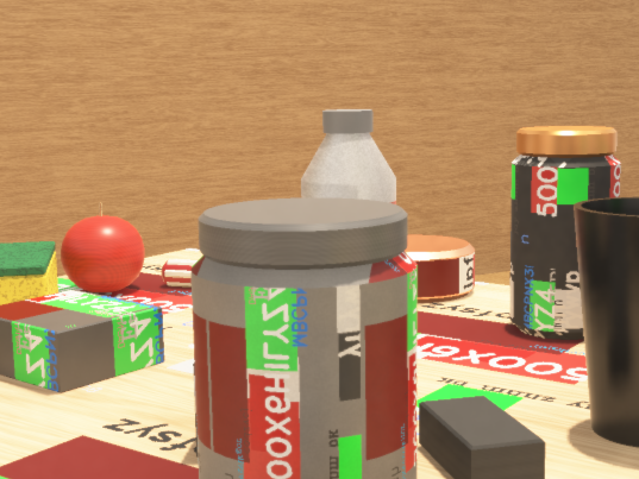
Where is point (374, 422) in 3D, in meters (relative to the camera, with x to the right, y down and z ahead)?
(0.018, 0.061, 0.342)

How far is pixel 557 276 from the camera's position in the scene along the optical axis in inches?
23.19

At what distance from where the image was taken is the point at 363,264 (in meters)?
0.338

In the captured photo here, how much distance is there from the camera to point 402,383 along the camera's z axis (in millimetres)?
351

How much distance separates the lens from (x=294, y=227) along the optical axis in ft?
1.079

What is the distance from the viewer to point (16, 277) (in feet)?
2.095

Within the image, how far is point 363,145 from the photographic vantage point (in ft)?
1.982

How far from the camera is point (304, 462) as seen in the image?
0.337 m

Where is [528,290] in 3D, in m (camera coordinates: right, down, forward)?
(0.122, 0.030, 0.601)

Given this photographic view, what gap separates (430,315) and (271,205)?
306 millimetres

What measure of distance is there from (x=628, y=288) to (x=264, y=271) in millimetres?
163

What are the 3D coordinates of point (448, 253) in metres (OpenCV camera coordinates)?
(0.087, 0.010, 0.698)

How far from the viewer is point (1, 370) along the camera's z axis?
1.786 feet

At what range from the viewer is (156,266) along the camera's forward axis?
0.850 meters
